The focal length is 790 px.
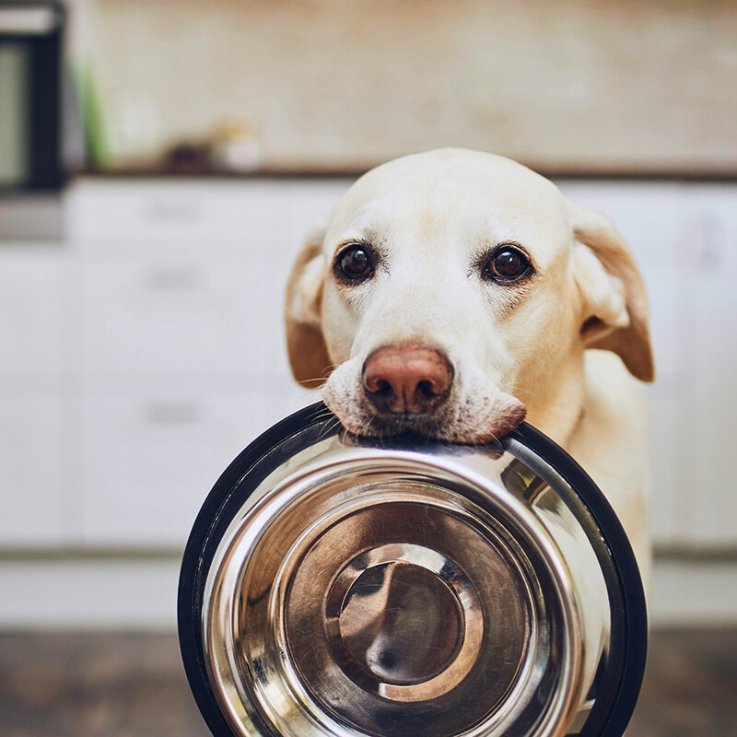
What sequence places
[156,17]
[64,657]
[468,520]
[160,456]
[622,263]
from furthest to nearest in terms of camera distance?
[156,17] > [160,456] > [64,657] > [622,263] > [468,520]

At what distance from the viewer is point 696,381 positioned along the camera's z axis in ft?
6.75

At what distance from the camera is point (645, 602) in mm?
398

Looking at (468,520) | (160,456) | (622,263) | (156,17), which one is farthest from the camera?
(156,17)

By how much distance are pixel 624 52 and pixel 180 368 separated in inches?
74.8

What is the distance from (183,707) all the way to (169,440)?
0.76 meters

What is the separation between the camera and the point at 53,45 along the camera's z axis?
217 cm

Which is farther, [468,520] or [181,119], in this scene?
[181,119]

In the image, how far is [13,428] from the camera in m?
2.10

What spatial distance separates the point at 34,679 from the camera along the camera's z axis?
1609 millimetres

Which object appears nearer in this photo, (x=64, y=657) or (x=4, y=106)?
(x=64, y=657)

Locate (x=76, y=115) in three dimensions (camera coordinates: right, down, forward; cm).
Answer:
(-88, -76, 237)

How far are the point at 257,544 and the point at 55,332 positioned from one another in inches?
73.3

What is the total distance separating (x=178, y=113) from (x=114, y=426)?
1247mm

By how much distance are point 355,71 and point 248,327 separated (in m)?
1.20

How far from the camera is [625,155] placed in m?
2.79

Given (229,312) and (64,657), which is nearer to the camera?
(64,657)

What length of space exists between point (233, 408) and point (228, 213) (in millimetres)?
514

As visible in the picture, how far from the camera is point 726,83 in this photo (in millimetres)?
2744

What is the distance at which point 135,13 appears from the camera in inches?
108

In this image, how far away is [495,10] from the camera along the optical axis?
275 cm

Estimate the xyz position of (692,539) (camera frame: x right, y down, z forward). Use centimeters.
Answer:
(84, 45, 205)

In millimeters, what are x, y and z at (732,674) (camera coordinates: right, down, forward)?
(761, 640, 1645)
